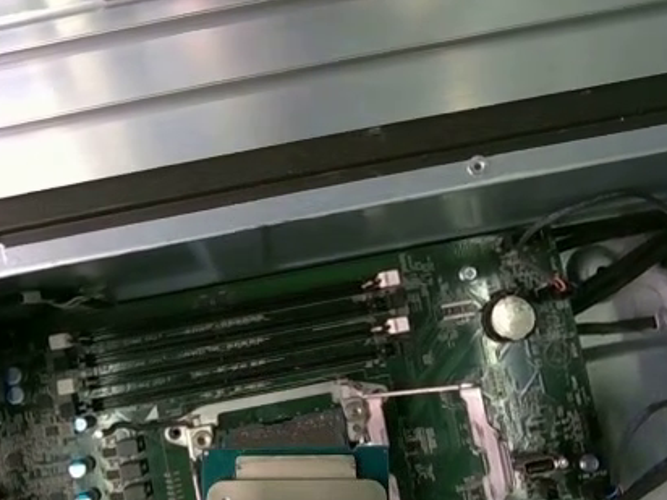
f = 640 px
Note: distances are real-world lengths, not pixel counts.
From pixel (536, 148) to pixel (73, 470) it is 23.0 centimetres.
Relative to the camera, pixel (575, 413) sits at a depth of 30.0 centimetres.
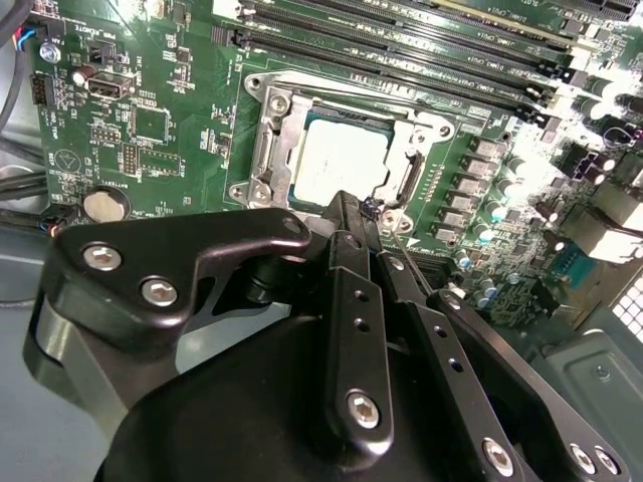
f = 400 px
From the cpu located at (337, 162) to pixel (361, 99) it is 3.1 centimetres.
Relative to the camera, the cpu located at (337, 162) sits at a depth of 19.4 centimetres.
